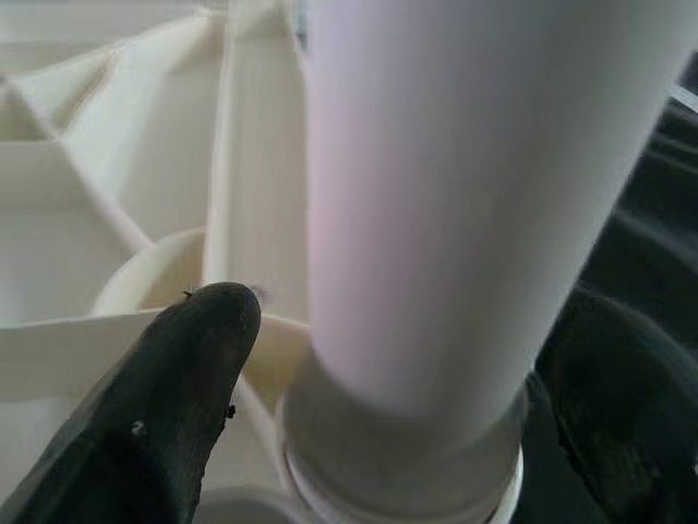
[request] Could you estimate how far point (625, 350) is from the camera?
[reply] 2.6 inches
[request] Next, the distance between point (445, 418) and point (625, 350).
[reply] 1.2 inches
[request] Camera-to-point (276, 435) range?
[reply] 3.2 inches
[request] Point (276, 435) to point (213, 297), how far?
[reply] 1.1 inches
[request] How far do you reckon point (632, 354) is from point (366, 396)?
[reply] 1.6 inches
